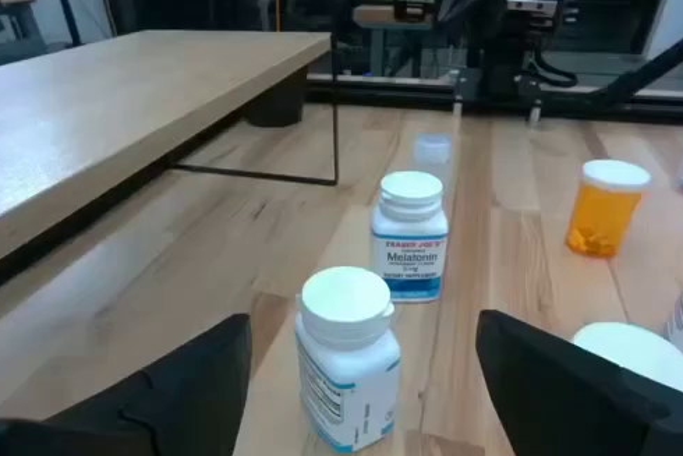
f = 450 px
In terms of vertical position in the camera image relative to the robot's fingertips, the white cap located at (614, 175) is further up.
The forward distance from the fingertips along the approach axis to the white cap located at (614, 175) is 0.233 metres.
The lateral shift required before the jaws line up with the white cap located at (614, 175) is 0.203 metres right.
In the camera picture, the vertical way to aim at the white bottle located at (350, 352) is down.
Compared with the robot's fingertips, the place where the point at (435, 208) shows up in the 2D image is higher.
